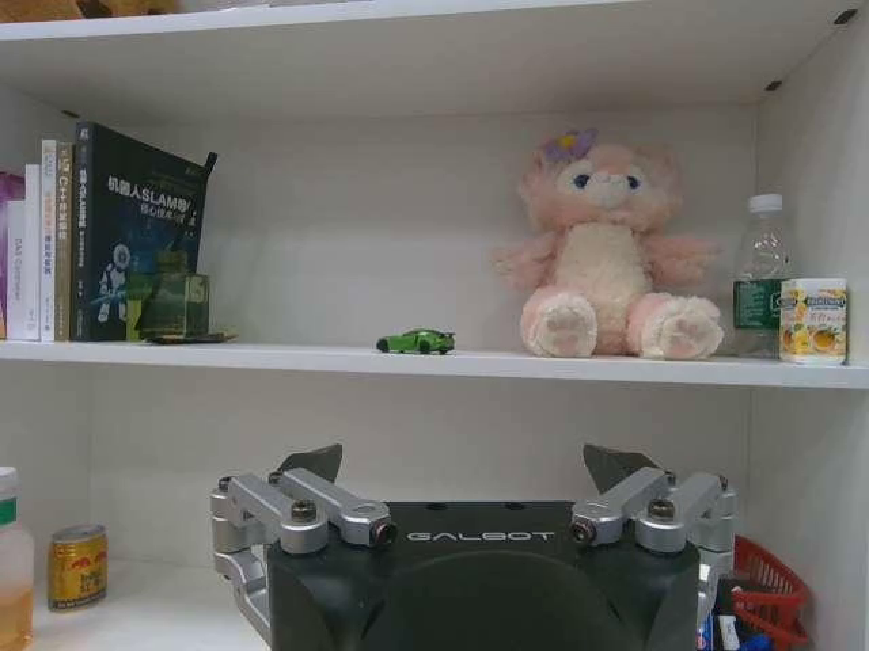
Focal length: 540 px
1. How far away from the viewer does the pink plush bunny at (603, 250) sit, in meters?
0.582 meters
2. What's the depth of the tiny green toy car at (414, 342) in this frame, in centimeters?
52.0 centimeters
